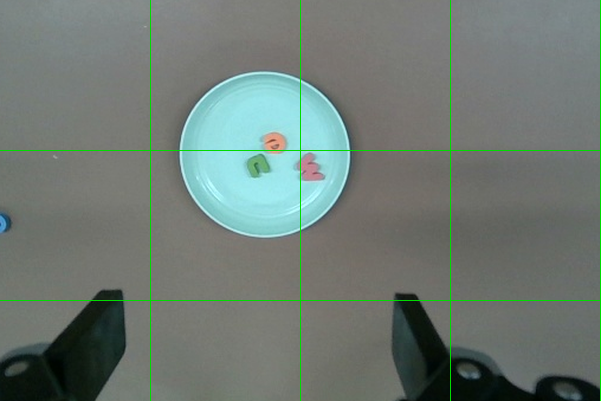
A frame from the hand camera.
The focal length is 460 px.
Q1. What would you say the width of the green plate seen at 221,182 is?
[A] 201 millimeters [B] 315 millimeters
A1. [A]

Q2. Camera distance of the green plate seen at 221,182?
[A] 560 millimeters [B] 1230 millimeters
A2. [A]

